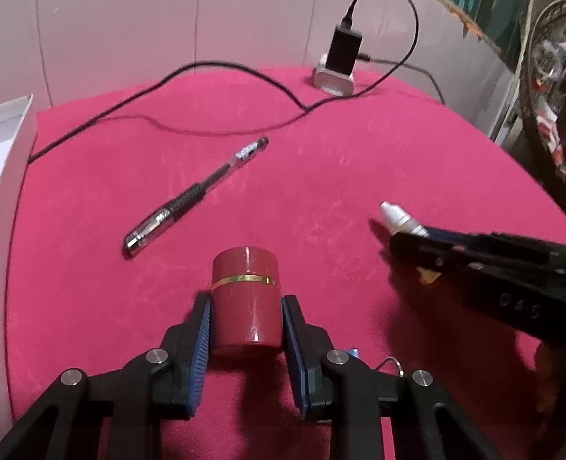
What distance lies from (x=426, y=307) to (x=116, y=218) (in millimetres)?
198

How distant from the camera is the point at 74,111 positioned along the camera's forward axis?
0.766 feet

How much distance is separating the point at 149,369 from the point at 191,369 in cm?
1.2

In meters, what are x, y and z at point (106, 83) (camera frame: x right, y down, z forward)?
(-0.207, -0.182, 0.266)

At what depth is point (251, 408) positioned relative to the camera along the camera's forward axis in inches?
4.10

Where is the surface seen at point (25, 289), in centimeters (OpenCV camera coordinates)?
(-13.8, 3.2, 10.7)

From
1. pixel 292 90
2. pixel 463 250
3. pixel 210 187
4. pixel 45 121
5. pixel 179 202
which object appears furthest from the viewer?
pixel 292 90

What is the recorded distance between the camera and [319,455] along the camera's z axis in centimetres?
9.4

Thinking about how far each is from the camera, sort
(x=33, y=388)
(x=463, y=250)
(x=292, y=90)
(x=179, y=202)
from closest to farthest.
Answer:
(x=33, y=388), (x=463, y=250), (x=179, y=202), (x=292, y=90)

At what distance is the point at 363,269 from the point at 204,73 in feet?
1.085

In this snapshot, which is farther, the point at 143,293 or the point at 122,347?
the point at 143,293

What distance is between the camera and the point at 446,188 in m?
0.260

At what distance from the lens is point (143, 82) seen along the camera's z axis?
0.976ft

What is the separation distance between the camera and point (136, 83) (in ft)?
0.961

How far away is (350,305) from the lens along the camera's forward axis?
0.149 metres

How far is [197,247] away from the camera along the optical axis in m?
0.153

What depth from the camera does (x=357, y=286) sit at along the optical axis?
0.158 m

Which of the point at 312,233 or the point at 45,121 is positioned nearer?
the point at 312,233

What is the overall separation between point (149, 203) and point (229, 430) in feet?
0.454

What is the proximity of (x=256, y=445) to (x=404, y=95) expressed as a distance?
0.542 m

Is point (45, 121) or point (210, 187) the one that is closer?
point (210, 187)

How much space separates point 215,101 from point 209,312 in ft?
0.822

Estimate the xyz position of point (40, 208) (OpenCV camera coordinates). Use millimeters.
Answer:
(-164, -16, 144)
